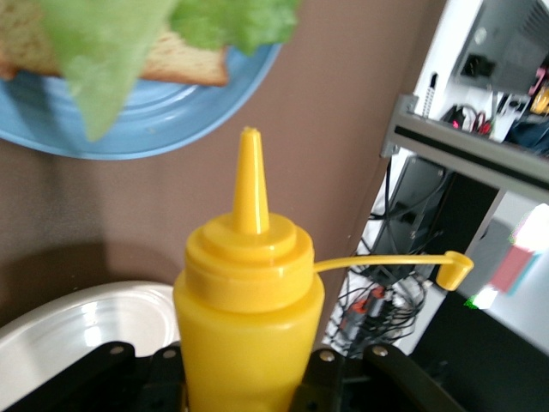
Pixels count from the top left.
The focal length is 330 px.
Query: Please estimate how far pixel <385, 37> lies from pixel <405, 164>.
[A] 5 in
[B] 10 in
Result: B
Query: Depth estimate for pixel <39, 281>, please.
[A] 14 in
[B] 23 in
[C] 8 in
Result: C
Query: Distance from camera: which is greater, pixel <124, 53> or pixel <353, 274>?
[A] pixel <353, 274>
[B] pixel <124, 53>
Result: A
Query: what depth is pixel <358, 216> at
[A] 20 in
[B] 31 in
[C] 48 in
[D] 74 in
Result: A
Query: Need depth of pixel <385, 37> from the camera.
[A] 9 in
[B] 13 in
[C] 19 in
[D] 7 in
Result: B
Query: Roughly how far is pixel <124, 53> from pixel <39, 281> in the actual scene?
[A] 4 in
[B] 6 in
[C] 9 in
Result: B
